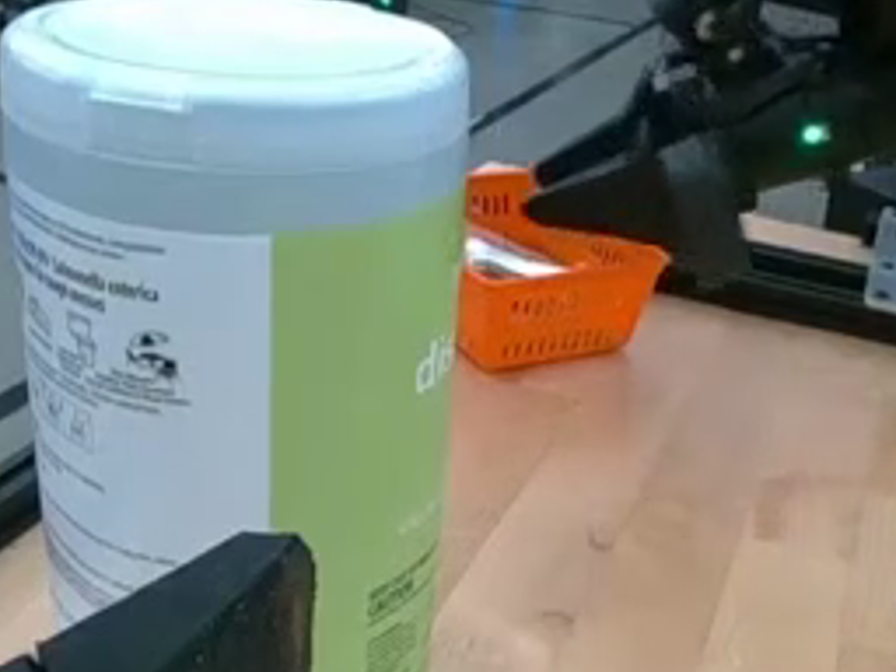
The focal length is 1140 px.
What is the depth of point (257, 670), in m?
0.088
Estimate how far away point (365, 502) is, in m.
0.281
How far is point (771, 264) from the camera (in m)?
0.715
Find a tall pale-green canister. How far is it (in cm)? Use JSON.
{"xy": [232, 379], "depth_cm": 24.7}
